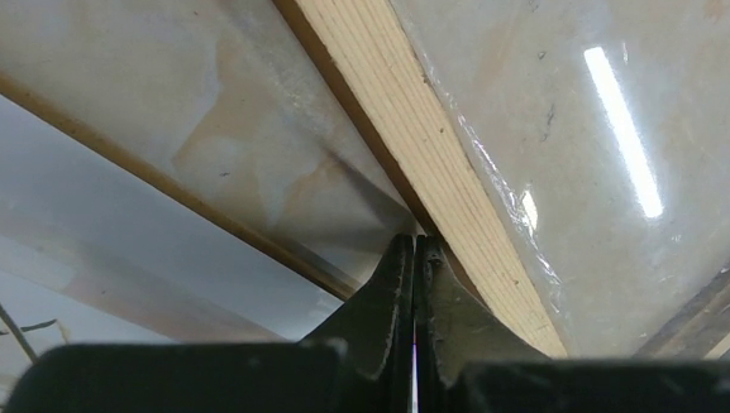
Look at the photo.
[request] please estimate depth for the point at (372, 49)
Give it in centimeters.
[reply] 10.1 cm
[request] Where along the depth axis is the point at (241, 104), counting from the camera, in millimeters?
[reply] 115 mm
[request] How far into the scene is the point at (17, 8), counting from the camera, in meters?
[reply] 0.091 m
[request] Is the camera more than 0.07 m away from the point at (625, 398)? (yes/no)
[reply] no
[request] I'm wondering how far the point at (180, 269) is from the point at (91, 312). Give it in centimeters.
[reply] 1.9 cm
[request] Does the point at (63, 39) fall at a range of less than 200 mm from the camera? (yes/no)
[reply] yes
